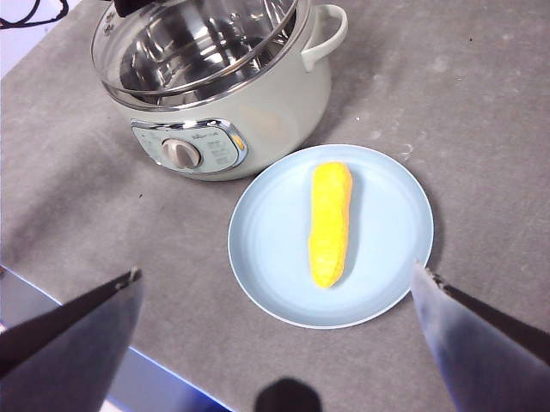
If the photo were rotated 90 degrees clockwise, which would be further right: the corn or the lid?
The lid
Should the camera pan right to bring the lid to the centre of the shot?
No
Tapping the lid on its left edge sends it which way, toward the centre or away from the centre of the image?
Toward the centre
